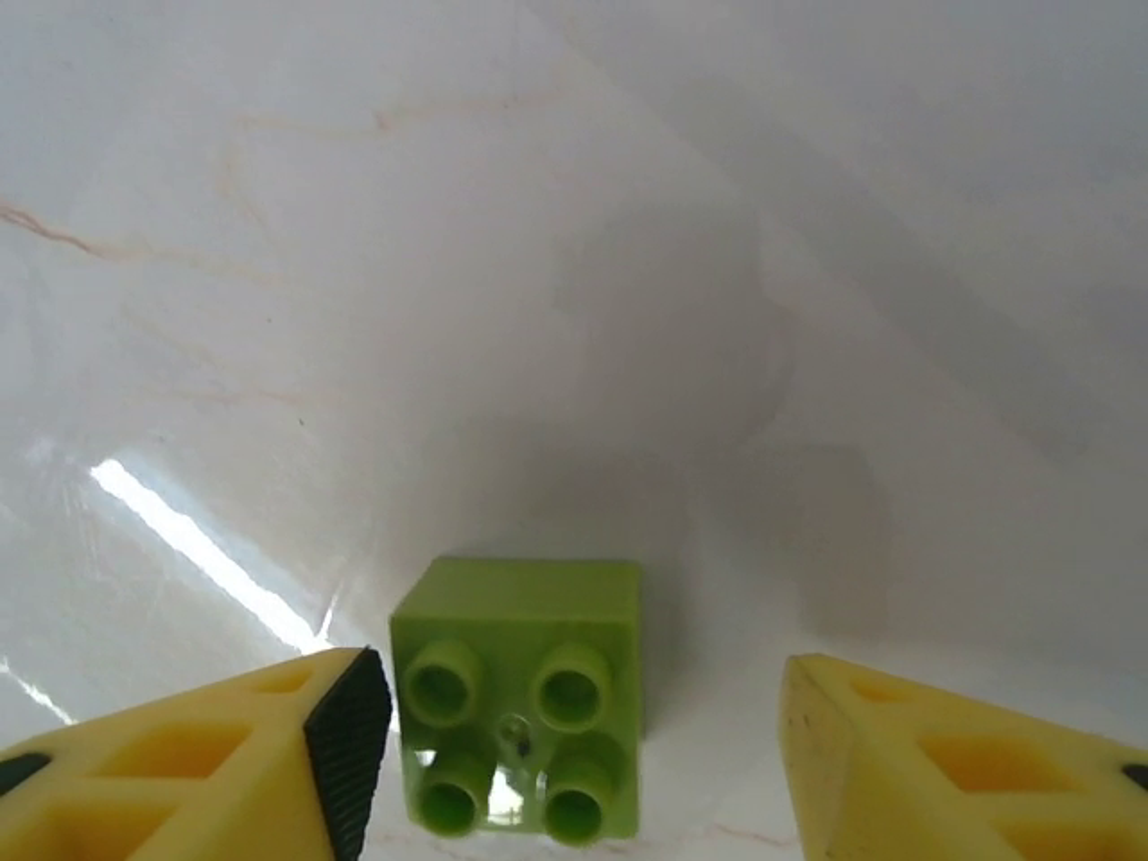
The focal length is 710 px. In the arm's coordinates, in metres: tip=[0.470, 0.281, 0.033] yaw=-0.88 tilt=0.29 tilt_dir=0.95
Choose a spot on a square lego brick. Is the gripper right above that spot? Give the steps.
Square lego brick: at (524, 689)
Spot straight below the gripper: (580, 682)
Error right in the picture: about -0.007 m
Error up in the picture: about 0.002 m
Picture right, in the arm's axes = (cos(yaw), sin(yaw)) = (cos(-0.88), sin(-0.88)) = (0.637, -0.771)
Picture up, in the arm's axes = (-sin(yaw), cos(yaw)) = (0.771, 0.637)
Move = error right * picture right + error up * picture up = -0.007 * (0.637, -0.771) + 0.002 * (0.771, 0.637) = (-0.003, 0.007) m
Target = tip + move = (0.470, 0.281) + (-0.003, 0.007) = (0.467, 0.288) m
Distance to move = sqrt((-0.003)^2 + 0.007^2) = 0.008 m
Lined up (within 0.02 m)? 0.008 < 0.02, so yes
